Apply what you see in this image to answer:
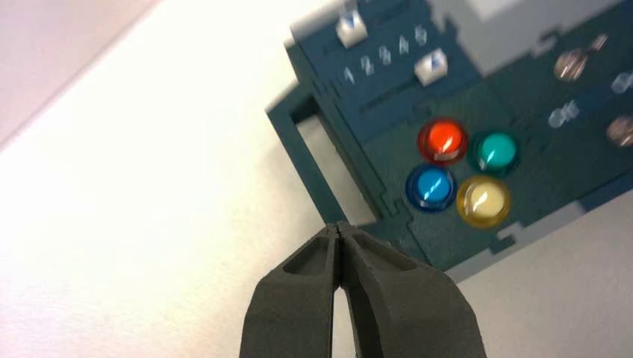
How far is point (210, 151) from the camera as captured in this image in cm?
32.9

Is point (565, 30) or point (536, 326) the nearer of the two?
point (565, 30)

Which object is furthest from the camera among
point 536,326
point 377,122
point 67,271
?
point 67,271

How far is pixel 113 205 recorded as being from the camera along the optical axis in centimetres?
33.3

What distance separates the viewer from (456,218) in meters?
0.213

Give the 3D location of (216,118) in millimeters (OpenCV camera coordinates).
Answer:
(-104, -64, 335)

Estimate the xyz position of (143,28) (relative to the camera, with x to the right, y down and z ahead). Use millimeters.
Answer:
(-199, -175, 369)

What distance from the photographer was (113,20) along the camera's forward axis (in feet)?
1.171

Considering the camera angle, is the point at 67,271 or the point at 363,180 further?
the point at 67,271

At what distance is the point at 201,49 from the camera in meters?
0.354

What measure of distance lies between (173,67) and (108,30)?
0.088 meters

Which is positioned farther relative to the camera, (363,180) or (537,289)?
(537,289)

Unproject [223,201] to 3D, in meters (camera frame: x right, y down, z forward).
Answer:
(-0.092, 0.021, 0.320)

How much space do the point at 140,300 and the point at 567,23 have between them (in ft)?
1.404

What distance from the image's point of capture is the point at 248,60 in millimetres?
344

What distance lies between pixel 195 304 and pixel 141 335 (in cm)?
6.1

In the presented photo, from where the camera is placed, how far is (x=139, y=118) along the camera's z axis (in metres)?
0.347

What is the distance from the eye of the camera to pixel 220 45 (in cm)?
35.2

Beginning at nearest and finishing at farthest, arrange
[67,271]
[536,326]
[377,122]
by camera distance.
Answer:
[377,122], [536,326], [67,271]

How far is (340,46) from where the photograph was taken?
0.811ft

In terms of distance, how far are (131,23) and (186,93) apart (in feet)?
0.389

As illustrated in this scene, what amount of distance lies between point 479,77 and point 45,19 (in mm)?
396

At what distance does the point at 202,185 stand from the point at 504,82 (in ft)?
0.903
